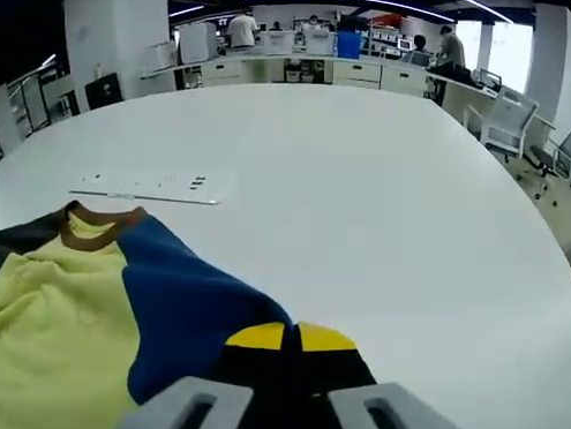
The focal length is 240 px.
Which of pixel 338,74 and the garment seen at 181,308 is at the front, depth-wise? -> garment seen at 181,308
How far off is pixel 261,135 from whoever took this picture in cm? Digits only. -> 37.2
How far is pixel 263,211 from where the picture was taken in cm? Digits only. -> 23.1
